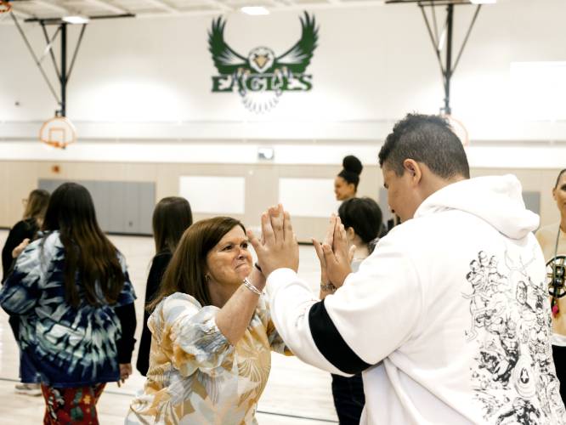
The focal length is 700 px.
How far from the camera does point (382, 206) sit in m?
18.5

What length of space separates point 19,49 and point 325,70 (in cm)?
985

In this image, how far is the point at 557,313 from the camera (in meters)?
3.65

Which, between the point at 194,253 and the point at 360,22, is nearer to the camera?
the point at 194,253

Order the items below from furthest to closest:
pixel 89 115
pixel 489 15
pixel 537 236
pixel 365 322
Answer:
pixel 89 115, pixel 489 15, pixel 537 236, pixel 365 322

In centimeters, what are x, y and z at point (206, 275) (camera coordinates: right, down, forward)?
(-29, 24, 268)

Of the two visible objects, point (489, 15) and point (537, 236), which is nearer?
point (537, 236)

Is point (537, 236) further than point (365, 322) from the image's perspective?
Yes

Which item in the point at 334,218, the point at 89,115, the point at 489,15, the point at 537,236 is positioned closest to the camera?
the point at 334,218

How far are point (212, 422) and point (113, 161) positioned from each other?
19598 millimetres

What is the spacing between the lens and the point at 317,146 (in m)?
19.4

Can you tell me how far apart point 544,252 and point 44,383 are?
2.80m

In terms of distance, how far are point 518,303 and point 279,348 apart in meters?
1.19

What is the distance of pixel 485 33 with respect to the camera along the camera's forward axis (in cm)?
1723

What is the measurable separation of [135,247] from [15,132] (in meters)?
6.94

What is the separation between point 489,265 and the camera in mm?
1727

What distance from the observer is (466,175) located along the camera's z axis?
195 centimetres

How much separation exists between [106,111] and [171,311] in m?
19.4

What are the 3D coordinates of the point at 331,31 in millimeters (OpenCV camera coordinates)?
(1285, -4834, 18734)

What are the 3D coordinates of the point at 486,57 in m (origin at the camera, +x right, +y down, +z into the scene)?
(5.01, -3.82, 17.23)

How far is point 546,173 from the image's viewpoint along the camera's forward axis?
57.2 feet

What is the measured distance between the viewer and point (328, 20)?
18734mm

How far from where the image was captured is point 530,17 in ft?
55.3
